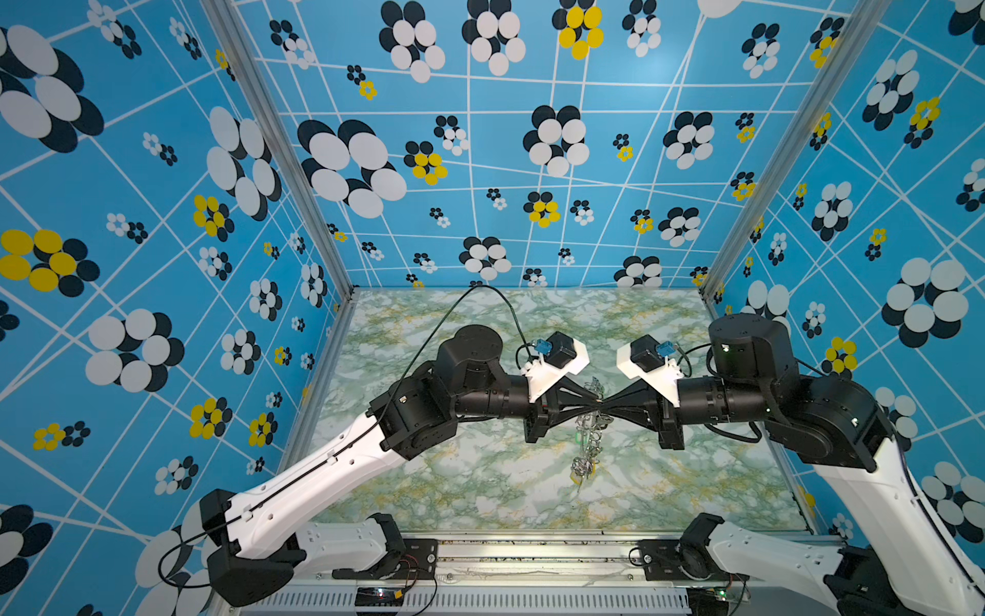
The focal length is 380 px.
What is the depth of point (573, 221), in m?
1.075
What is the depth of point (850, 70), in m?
0.749
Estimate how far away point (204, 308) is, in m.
0.697
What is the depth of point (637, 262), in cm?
118.3
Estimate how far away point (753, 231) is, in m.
1.038
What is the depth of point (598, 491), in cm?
83.8
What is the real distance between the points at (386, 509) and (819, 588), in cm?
73.7
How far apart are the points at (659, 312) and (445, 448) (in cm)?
75.0
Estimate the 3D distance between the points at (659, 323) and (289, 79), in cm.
111.2
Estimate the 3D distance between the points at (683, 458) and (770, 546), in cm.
32.7
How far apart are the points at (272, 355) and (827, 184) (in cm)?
129.3
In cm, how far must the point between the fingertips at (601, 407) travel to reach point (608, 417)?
2.2
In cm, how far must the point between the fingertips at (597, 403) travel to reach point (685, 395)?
11.4
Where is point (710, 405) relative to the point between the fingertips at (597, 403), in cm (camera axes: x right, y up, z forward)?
11.3, 1.4, -8.0
